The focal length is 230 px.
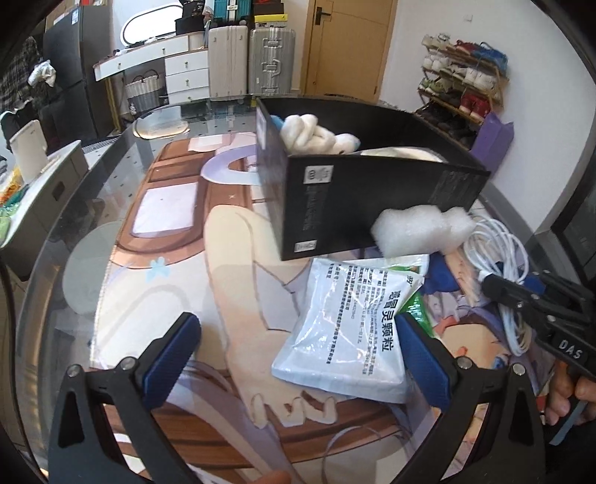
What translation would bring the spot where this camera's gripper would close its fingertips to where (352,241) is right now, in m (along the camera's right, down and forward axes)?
(0.038, -0.039, 0.021)

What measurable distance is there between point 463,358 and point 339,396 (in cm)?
6.3

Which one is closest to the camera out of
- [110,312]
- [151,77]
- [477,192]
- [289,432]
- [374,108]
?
[289,432]

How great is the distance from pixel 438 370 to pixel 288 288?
0.313 ft

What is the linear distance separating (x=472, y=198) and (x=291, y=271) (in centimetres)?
16.6

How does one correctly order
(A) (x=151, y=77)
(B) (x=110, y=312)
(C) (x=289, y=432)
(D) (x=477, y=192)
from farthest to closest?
1. (A) (x=151, y=77)
2. (D) (x=477, y=192)
3. (B) (x=110, y=312)
4. (C) (x=289, y=432)

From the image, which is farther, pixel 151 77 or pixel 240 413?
pixel 151 77

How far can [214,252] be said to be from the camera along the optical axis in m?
0.15

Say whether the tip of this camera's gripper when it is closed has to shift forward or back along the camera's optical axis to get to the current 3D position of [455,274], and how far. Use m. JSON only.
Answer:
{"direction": "forward", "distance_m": 0.024}

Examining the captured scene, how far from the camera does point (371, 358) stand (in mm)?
96

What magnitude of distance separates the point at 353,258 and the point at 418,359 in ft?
0.29

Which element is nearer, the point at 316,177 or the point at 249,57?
the point at 316,177

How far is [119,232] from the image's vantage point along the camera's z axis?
15.2 centimetres

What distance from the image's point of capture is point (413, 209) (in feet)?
0.45

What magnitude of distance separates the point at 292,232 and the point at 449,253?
138 millimetres

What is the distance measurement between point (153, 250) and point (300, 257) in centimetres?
10.7

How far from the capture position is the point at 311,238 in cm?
13.8

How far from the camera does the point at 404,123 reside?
0.21 meters

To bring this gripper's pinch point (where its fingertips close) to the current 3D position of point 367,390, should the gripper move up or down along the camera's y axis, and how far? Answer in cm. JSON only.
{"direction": "down", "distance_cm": 3.3}

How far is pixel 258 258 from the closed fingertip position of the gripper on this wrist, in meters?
0.04

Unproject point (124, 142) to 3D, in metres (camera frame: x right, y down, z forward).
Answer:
(-0.302, -0.186, 0.285)

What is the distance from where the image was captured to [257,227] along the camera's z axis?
0.546 feet

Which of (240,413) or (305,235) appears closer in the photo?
(240,413)

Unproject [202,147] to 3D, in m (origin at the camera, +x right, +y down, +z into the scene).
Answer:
(-0.116, -0.124, 0.248)

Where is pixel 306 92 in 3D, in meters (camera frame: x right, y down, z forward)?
(0.097, -1.630, 2.005)

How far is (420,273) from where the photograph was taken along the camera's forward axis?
0.424ft

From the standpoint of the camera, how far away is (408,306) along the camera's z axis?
0.12 metres
